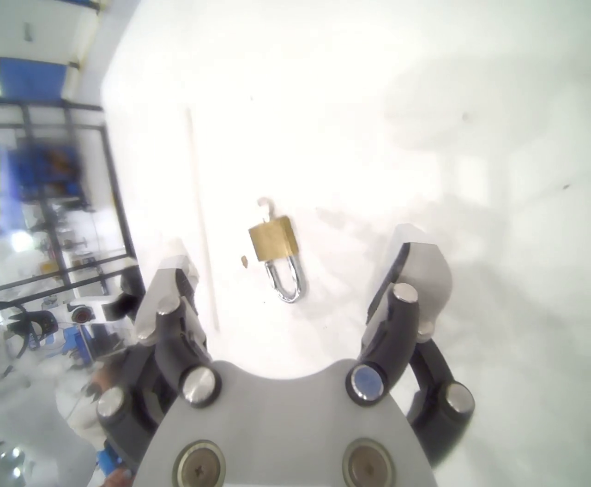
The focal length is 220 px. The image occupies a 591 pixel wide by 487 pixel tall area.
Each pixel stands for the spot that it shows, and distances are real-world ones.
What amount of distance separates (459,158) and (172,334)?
0.145m

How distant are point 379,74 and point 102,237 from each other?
4380 mm

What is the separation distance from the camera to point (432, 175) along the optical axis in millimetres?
114

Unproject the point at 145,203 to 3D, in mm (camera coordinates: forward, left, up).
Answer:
(393, 269, 57)

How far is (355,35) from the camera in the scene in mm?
120

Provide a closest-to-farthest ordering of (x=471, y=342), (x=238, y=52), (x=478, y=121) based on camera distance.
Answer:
1. (x=478, y=121)
2. (x=471, y=342)
3. (x=238, y=52)

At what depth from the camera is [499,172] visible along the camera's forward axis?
0.316ft

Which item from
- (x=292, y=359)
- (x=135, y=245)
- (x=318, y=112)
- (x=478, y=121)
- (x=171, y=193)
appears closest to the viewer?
(x=478, y=121)

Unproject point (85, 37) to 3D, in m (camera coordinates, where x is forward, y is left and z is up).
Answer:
(2.206, 2.377, 2.254)

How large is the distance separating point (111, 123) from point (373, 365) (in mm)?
596

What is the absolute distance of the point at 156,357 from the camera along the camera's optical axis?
69mm

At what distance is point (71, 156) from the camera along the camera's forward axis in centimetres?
308.8

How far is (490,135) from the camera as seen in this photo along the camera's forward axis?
0.095 metres

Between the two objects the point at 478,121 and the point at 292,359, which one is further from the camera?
the point at 292,359

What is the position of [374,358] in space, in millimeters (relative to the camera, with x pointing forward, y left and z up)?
(68, -25, -38)

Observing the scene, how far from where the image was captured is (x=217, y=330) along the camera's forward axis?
1.049ft

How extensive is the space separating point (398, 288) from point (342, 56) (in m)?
0.135

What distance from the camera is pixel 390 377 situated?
64 millimetres

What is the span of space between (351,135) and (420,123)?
3.8cm

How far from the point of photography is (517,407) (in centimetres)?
10.8

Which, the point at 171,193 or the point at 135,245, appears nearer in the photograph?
the point at 171,193

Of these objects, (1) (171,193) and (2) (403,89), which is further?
(1) (171,193)

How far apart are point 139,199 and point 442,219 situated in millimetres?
475
